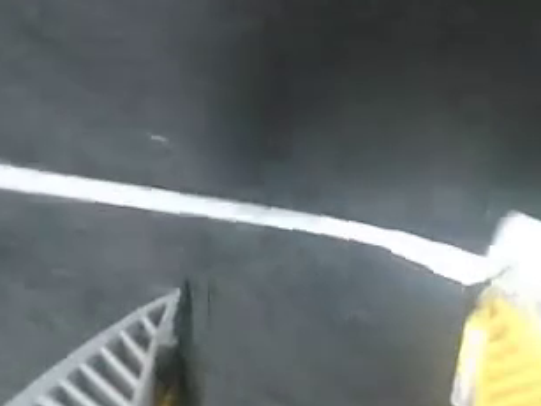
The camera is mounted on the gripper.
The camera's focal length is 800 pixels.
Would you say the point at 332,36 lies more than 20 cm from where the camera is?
No

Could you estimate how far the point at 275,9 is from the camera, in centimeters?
13.0 cm

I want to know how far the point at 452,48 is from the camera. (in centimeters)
12.7 cm

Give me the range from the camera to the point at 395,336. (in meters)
0.150 m

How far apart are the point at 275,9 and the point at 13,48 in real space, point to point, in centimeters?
4.7 cm

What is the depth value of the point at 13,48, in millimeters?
141 mm

